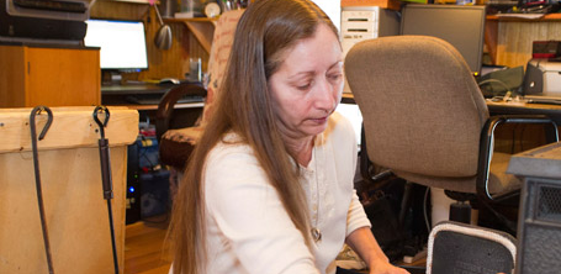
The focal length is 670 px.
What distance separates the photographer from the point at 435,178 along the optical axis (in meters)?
2.31

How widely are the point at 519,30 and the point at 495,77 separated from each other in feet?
1.57

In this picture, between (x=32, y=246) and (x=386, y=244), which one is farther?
(x=386, y=244)

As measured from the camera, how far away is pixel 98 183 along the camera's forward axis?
1.40 m

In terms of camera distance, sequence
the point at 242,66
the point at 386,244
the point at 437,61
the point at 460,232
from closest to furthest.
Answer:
the point at 242,66 < the point at 460,232 < the point at 437,61 < the point at 386,244

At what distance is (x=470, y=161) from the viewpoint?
2.13 m

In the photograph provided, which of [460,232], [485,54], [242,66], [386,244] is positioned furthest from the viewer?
[485,54]

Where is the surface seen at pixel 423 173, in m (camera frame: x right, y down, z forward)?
(0.49, 0.13, 2.27)

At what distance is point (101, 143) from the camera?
1.35 metres

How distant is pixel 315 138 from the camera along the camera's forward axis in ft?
3.91

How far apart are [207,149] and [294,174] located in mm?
142

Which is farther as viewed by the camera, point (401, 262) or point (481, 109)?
point (401, 262)

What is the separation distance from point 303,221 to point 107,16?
365cm

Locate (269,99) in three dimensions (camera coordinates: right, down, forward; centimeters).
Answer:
(-2, -6, 100)

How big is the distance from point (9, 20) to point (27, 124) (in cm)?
202

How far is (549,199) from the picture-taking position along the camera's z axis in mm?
669

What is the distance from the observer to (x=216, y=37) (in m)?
3.40

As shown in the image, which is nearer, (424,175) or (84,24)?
(424,175)

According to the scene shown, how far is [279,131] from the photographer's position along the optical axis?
1.05 meters

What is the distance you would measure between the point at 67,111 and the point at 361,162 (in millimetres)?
1489

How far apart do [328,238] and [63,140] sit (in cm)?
55

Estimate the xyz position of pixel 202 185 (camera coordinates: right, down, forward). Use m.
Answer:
(-0.12, 0.07, 1.02)

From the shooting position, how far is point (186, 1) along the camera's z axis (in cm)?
464
